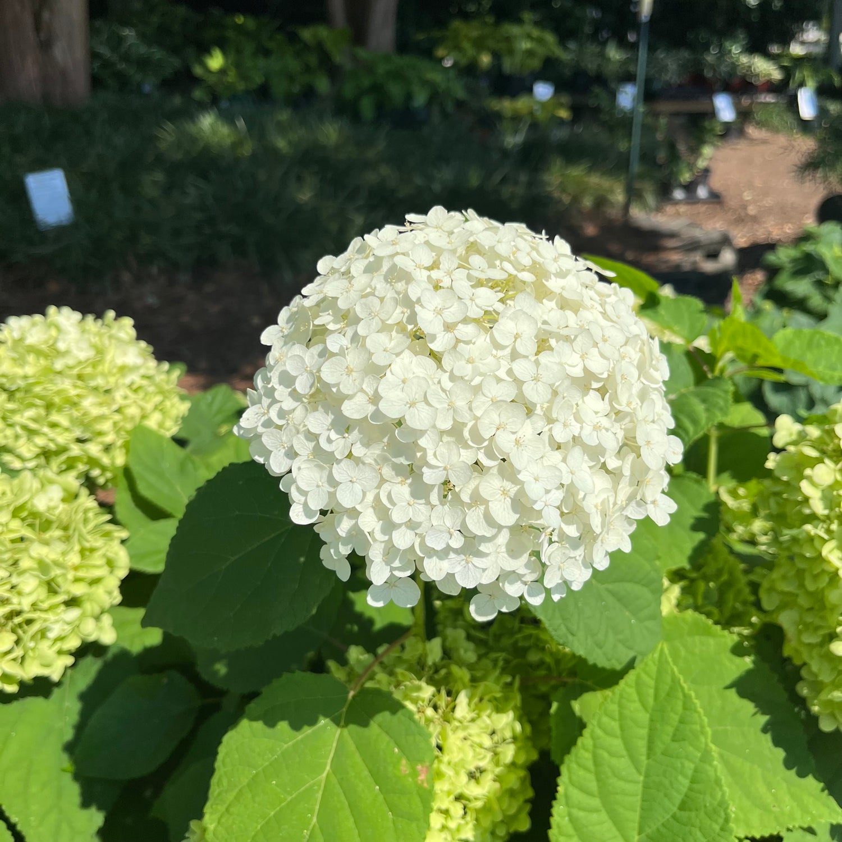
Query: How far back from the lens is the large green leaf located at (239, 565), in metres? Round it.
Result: Close to 0.53 m.
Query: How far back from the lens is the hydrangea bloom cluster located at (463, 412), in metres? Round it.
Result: Close to 0.46 m.
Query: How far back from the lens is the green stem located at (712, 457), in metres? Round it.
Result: Close to 0.67 m.
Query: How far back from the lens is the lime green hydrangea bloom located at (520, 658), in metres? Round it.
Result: Close to 0.59 m.
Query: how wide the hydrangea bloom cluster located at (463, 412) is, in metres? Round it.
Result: 0.18 m, roughly.
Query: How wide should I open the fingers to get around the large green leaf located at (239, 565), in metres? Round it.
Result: 0.09 m, roughly.
